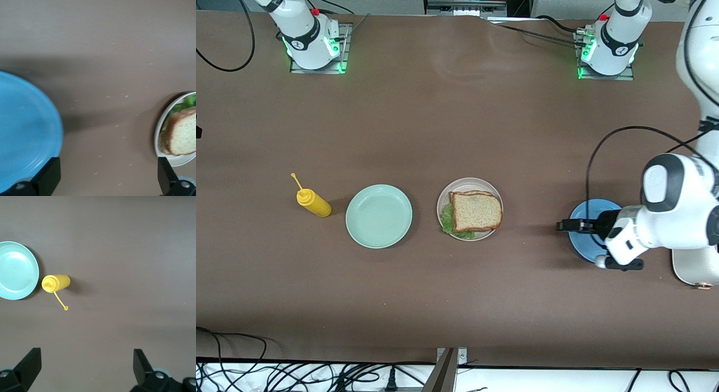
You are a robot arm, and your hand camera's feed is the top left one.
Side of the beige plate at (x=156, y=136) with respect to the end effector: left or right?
Easy: right.
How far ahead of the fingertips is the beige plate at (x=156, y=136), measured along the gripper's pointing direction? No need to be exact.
That'd be 8 inches.
